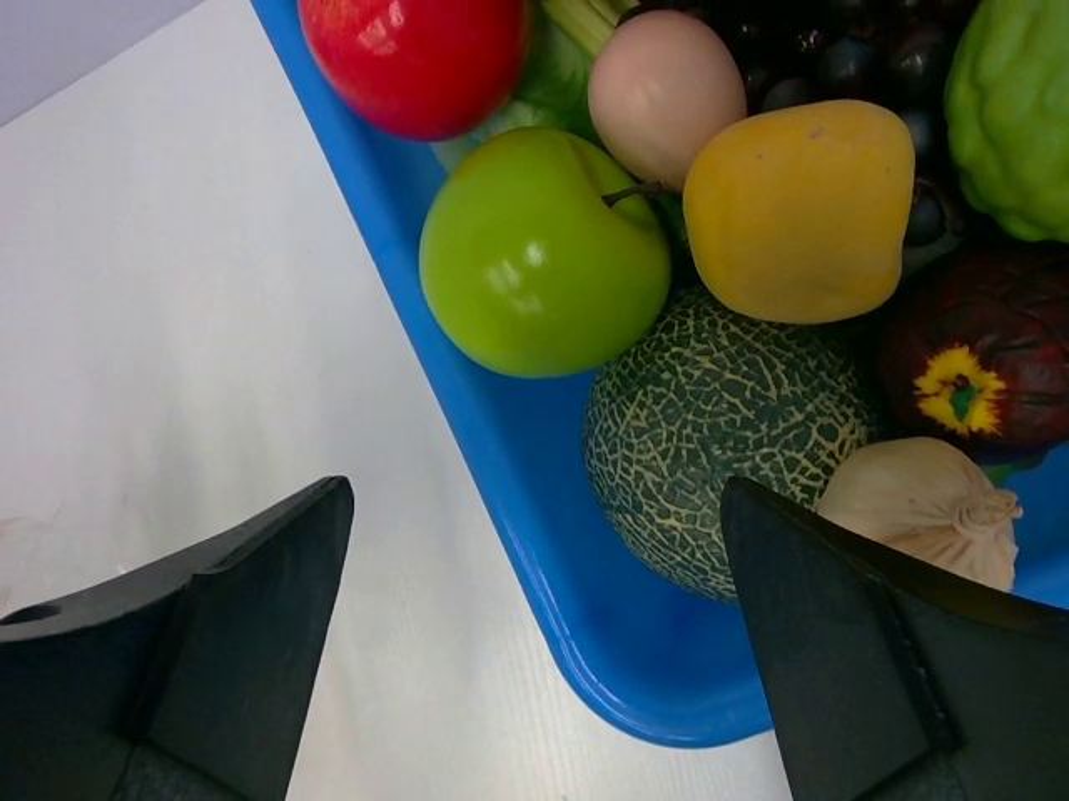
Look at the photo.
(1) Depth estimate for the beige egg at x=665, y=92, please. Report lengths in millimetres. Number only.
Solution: 195
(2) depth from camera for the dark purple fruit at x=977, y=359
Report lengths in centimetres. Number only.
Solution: 16.3
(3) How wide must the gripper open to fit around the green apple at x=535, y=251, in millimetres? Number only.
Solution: 72
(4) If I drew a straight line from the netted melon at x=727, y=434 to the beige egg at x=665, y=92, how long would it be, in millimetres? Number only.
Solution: 104
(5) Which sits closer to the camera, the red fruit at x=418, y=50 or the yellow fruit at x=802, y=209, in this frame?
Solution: yellow fruit
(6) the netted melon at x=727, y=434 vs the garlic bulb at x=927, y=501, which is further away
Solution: netted melon
